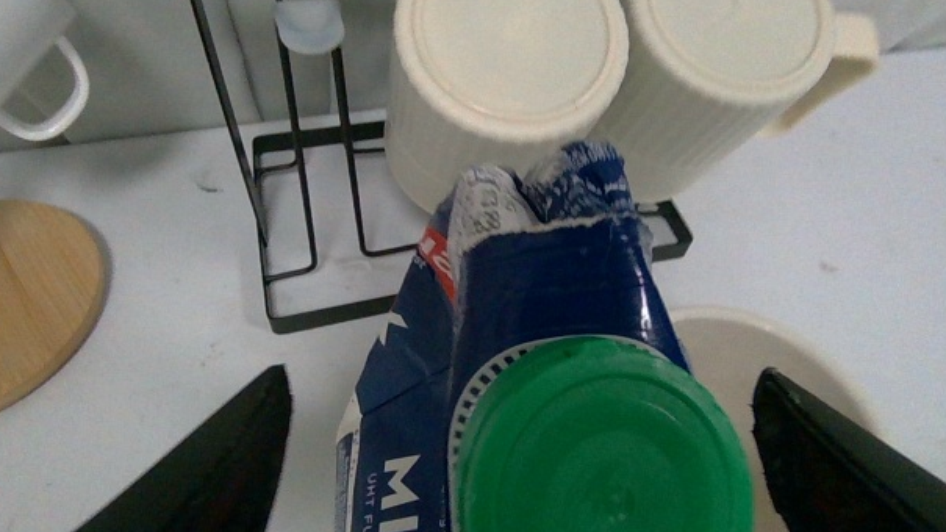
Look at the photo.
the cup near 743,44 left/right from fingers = 3.5 in right
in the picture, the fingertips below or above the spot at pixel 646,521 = above
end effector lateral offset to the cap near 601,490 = 0.2 in right
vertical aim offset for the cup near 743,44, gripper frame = 0.9 in up
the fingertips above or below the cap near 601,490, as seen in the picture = above
